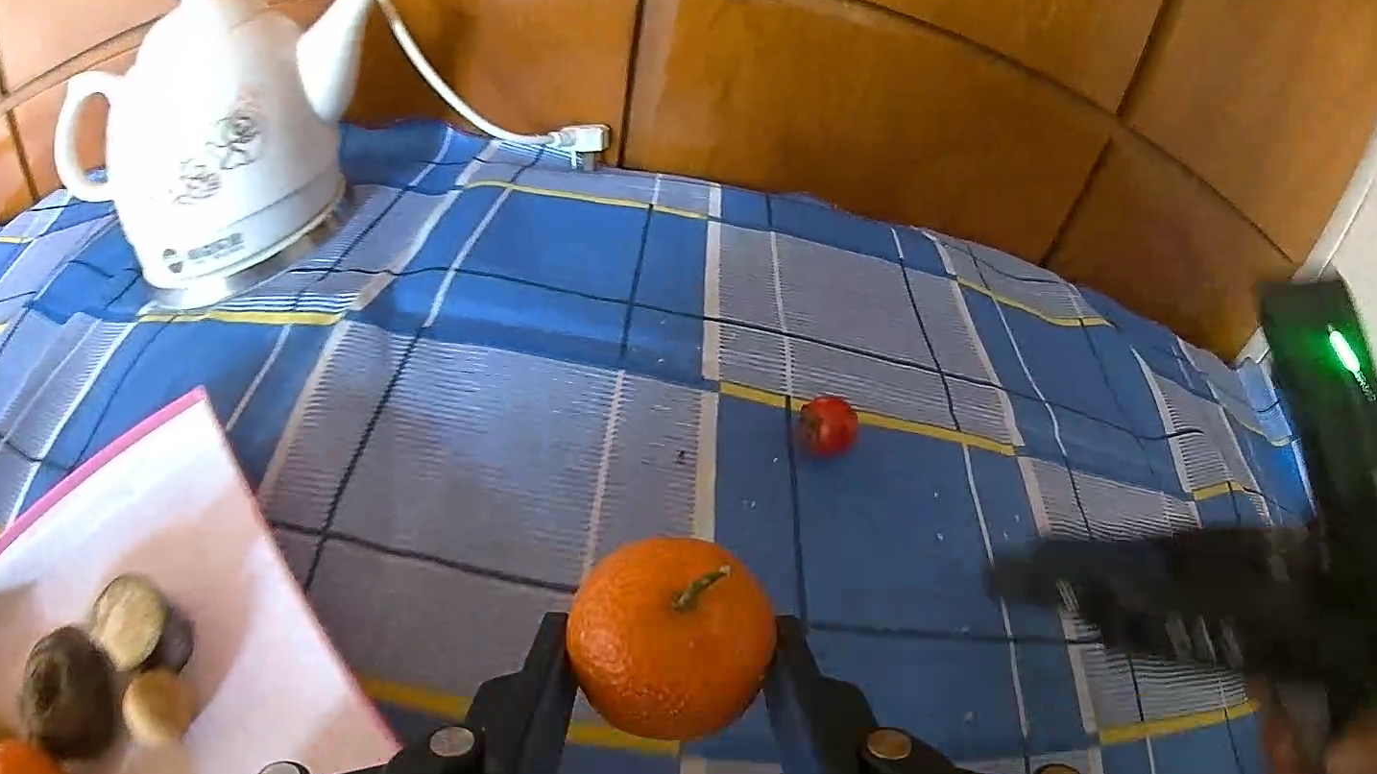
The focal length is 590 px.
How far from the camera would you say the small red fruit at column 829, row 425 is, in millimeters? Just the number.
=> 240
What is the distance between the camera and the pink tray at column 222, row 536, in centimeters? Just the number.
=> 17.3
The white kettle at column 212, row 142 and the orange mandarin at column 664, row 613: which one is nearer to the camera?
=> orange mandarin
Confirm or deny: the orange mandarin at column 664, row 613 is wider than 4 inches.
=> no
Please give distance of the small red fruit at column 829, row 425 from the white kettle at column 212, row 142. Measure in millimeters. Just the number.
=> 332
